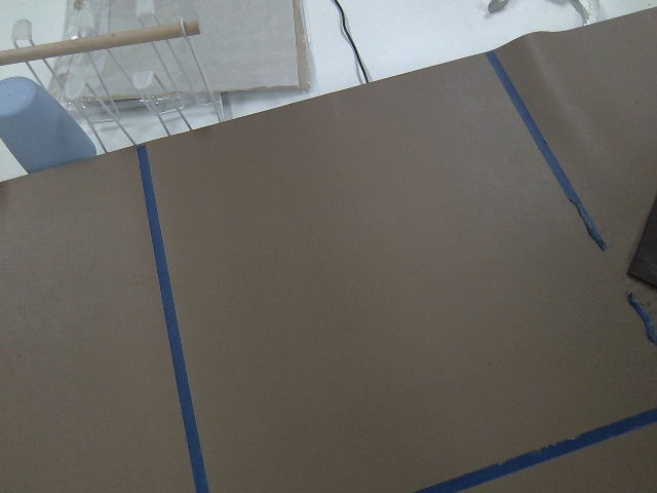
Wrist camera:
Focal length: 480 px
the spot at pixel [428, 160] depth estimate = 49.2 centimetres
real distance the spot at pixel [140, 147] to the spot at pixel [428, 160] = 30.5 centimetres
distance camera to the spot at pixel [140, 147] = 50.9 centimetres
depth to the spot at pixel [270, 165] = 49.6 centimetres
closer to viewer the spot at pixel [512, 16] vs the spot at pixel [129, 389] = the spot at pixel [129, 389]
